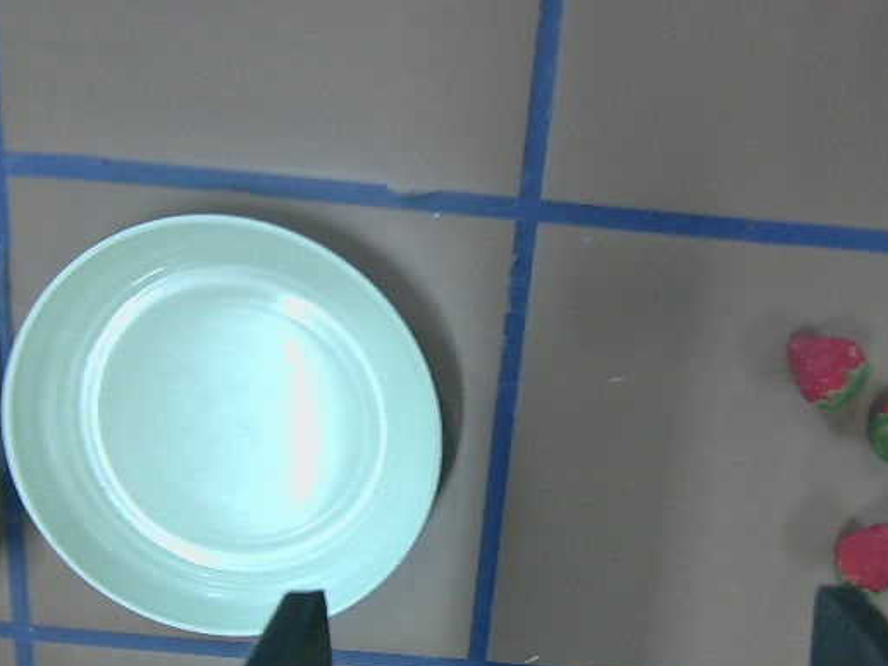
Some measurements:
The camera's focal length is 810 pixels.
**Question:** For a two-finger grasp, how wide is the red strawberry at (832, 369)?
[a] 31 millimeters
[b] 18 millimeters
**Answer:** a

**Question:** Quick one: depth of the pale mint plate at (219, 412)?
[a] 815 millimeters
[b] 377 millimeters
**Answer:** b

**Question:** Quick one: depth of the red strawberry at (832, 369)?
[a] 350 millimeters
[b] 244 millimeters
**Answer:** a

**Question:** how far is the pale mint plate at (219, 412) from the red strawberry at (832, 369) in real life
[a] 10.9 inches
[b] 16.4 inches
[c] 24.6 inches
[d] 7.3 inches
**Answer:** a

